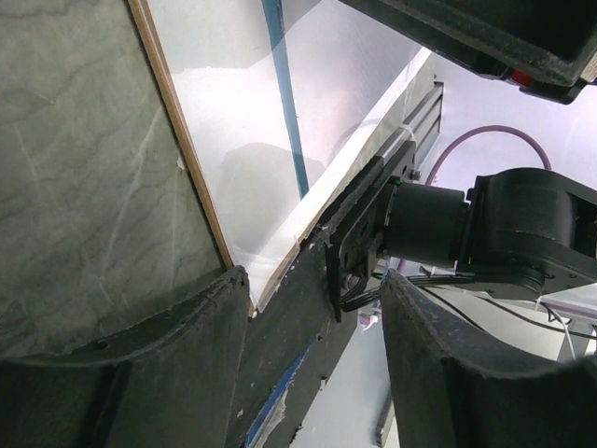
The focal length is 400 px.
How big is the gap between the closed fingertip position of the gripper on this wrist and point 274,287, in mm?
49

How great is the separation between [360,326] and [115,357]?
1.014 feet

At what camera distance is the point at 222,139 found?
0.139m

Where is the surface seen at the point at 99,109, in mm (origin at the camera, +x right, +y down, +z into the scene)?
(-46, -27, 98)

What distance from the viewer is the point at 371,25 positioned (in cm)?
24.8

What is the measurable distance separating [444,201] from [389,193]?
0.041 m

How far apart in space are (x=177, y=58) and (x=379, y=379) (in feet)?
1.533

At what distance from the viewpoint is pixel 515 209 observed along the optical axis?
0.254 meters

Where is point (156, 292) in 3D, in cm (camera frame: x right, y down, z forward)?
(-4.3, 2.1, 12.6)

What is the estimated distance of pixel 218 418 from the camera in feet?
0.367

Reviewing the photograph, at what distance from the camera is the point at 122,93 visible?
10.3 centimetres

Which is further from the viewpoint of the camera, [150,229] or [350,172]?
[350,172]

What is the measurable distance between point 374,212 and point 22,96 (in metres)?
0.242

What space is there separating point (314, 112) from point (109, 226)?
0.397 feet

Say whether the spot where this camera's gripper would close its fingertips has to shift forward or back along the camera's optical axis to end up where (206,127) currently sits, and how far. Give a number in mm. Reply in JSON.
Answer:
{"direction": "back", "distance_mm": 18}

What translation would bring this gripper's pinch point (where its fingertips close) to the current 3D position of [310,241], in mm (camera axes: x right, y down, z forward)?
(1, -9, 78)

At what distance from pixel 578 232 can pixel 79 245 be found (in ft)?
0.941

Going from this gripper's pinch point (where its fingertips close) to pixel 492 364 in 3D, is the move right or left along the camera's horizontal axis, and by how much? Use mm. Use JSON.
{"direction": "right", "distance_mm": 25}

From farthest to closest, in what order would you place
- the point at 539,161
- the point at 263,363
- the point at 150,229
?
the point at 539,161
the point at 263,363
the point at 150,229

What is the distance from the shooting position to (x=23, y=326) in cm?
9.2

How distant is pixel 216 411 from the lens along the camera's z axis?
0.109m

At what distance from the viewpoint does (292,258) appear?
0.207 metres

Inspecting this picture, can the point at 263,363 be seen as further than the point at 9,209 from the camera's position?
Yes

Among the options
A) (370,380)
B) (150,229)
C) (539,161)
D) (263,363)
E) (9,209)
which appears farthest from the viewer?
(539,161)

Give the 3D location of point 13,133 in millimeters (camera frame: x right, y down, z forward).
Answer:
(-56, -18, 83)

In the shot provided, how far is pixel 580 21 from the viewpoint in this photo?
0.076 meters

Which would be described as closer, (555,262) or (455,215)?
(555,262)
